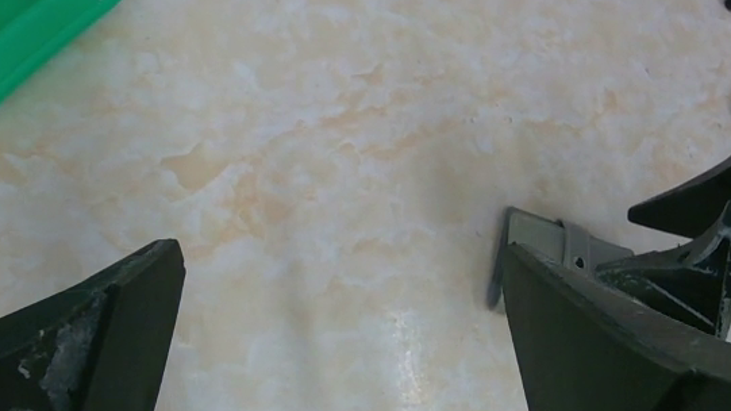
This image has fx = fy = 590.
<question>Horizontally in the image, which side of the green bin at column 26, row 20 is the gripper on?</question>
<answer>right</answer>
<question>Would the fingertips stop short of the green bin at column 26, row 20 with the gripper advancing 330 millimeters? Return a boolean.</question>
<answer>false</answer>
